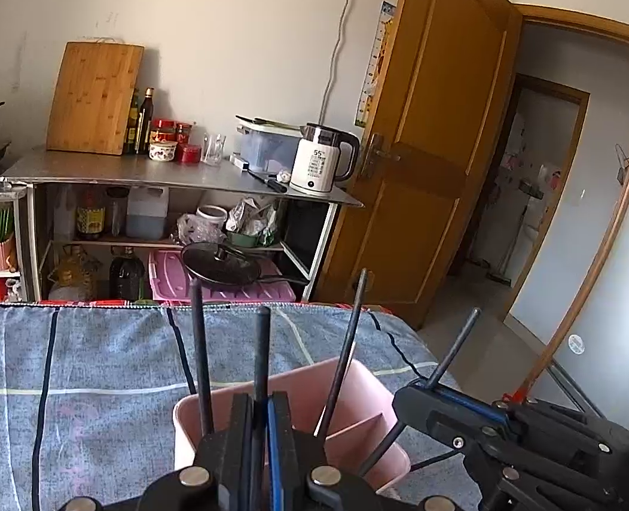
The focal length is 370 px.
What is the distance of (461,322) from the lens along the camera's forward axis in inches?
96.18

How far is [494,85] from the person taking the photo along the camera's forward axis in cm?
149.0

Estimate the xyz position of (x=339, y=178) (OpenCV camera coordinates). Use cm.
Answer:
(9.0, -26.8, 125.8)

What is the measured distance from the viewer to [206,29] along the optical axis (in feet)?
3.942

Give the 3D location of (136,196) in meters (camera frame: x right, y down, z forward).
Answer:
(-0.651, -0.237, 1.246)

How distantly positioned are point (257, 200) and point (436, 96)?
34.12 inches

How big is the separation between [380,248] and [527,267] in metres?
1.686

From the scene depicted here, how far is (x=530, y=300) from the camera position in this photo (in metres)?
2.537

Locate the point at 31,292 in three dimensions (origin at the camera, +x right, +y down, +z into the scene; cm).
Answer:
(-88.0, 8.7, 90.2)

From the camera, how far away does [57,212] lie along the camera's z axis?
110.1cm

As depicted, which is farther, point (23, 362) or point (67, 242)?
point (67, 242)

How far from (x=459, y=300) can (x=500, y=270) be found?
1.323 metres

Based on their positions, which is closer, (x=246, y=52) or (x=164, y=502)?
(x=164, y=502)

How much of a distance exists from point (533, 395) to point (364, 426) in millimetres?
956

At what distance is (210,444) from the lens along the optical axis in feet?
0.274

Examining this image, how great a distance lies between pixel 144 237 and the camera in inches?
51.95

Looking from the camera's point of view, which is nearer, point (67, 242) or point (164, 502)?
point (164, 502)

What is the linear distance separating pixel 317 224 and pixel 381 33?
1001 millimetres

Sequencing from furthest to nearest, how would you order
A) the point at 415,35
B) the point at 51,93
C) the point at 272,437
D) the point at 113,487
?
the point at 415,35 > the point at 51,93 > the point at 113,487 > the point at 272,437

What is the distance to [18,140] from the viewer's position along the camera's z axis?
3.327 ft

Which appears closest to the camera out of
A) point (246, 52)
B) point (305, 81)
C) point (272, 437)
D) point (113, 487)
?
point (272, 437)

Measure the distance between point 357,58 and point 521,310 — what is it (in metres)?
2.217

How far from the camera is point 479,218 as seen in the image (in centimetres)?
322.9
